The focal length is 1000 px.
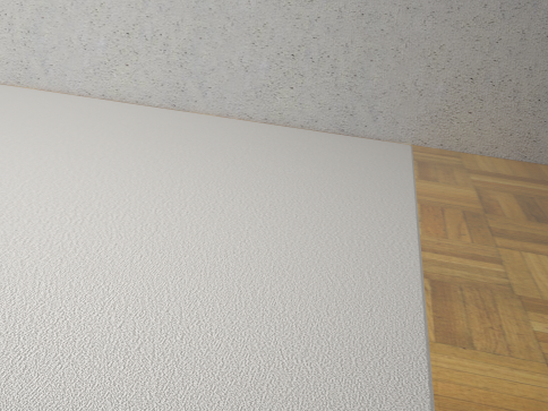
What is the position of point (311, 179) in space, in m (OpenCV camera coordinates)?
(0.14, -0.10, 3.77)

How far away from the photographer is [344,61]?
5.06 m

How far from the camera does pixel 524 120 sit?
501 centimetres

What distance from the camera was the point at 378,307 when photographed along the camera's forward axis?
2.34m

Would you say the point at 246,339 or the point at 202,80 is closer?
the point at 246,339

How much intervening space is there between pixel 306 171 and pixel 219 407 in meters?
2.31

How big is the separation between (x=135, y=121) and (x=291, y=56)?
3.13 ft

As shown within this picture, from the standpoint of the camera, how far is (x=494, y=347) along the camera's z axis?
219 cm

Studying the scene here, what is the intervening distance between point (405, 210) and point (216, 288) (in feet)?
4.31

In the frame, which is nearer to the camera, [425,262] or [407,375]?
[407,375]

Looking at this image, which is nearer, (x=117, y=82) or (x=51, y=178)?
(x=51, y=178)

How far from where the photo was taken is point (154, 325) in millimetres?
1991

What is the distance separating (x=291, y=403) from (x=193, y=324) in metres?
0.36

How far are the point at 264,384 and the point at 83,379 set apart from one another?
1.04 ft

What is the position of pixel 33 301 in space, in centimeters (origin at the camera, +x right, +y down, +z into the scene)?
(-48, 19, 201)

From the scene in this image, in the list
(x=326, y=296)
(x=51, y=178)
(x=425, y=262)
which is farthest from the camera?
(x=51, y=178)

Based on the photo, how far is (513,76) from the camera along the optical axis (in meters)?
4.97

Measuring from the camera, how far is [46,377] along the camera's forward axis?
167 centimetres

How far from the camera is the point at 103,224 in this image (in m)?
2.68

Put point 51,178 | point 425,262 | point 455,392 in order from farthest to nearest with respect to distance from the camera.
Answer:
point 51,178, point 425,262, point 455,392

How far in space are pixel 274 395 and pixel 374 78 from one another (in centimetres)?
347

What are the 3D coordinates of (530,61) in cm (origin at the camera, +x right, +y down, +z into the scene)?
(123, -70, 495)

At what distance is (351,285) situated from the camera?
2.47m
